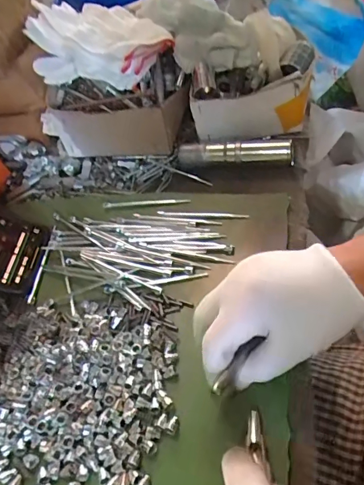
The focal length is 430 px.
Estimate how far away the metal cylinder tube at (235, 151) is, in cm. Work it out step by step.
Opposite edges: (176, 154), (293, 151)
Physical span ~ 12.4 cm
Span in the image = sqrt((293 - 176)**2 + (154 - 151)**2) = 117 px
Depth = focal length * physical span / span in the image = 430 * 12.4 / 117 = 45.6 cm
